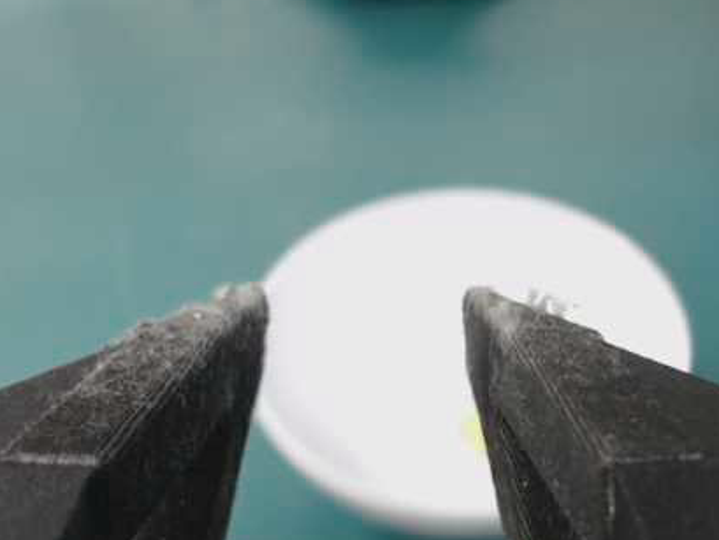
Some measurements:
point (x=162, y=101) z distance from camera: 657 millimetres.
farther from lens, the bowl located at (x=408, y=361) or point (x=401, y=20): Point (x=401, y=20).
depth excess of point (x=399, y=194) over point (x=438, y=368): 117 millimetres.
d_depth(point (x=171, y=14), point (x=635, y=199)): 179 millimetres.
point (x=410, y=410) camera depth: 445 millimetres.
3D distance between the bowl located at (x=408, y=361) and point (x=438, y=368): 13 millimetres.
